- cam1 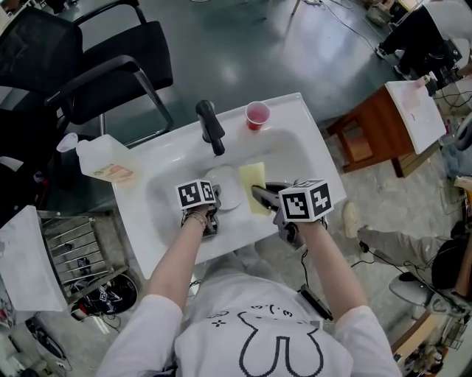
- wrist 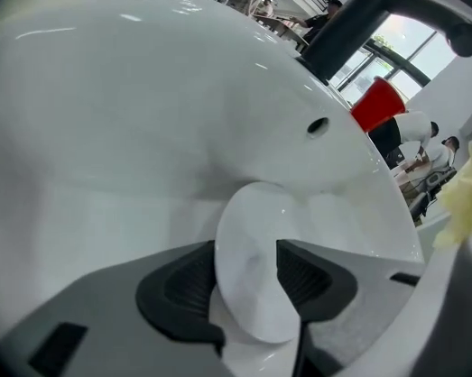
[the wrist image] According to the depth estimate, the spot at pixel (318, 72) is 8.8 cm from the camera.
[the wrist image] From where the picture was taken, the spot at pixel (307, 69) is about 8.8 cm away.
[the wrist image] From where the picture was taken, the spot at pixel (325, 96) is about 9.1 cm away.
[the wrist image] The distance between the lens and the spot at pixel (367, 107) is 13.0 cm.
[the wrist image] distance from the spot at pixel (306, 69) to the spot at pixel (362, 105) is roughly 14.4 cm
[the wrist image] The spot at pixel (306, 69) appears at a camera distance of 8.5 cm.
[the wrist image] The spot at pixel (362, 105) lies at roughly 13.6 cm from the camera.
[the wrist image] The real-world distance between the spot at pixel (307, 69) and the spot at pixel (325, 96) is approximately 3.2 cm.
